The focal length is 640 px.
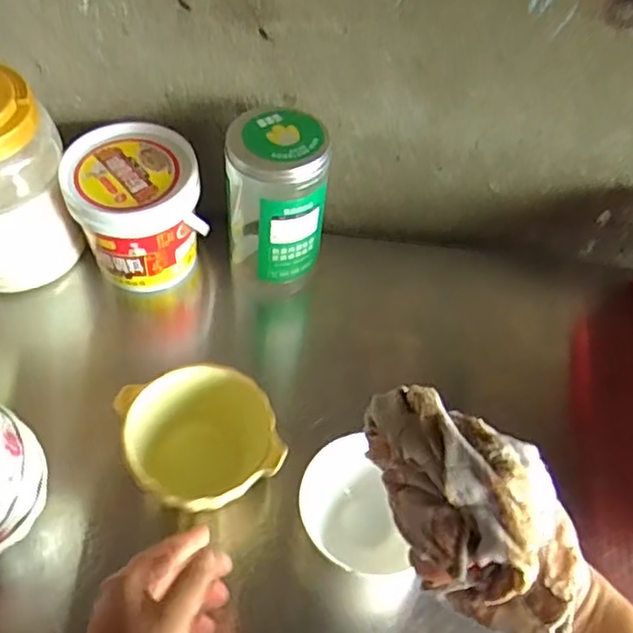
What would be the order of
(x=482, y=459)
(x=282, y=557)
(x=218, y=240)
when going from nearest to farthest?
(x=482, y=459)
(x=282, y=557)
(x=218, y=240)

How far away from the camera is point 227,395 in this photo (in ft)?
1.837

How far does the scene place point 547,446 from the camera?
737mm

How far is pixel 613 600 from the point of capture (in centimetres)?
36.6

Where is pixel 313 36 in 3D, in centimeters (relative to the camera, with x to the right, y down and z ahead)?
(-0.3, -25.6, 58.6)

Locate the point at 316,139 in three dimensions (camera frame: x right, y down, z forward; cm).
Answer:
(0.0, -16.3, 59.1)

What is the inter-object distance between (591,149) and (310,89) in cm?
30.4

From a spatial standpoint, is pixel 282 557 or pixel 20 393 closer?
pixel 282 557

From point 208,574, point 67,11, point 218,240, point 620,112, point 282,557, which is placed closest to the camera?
point 208,574

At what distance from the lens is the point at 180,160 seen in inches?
25.13

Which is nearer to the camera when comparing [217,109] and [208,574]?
[208,574]

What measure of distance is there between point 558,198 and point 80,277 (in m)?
0.550

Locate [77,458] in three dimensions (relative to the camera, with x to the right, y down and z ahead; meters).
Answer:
(-0.302, 0.180, 0.812)

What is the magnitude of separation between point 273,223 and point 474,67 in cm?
24.1

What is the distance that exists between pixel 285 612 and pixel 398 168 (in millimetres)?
459

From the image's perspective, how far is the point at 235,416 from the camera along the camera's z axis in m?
0.559

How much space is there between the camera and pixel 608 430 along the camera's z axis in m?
0.688

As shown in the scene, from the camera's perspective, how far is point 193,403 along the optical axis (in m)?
0.559

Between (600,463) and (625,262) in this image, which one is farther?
(625,262)

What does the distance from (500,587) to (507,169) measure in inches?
19.11

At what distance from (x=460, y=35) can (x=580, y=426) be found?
0.438 meters

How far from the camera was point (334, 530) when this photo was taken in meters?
0.549

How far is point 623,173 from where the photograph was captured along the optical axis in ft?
2.303
